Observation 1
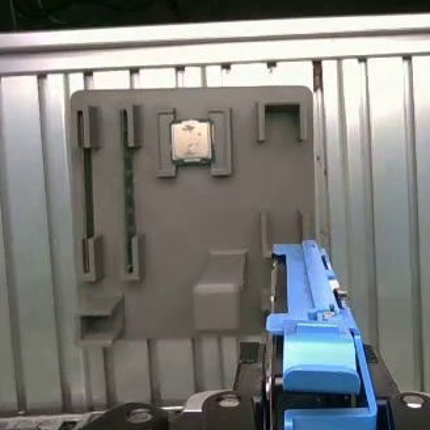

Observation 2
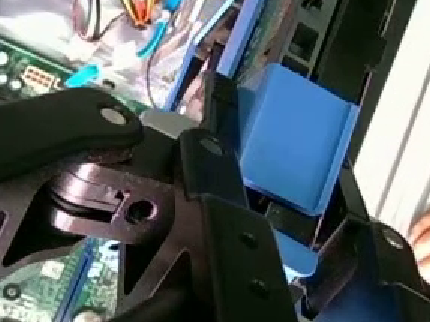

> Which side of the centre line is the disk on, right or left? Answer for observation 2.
right
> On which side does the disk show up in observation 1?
right
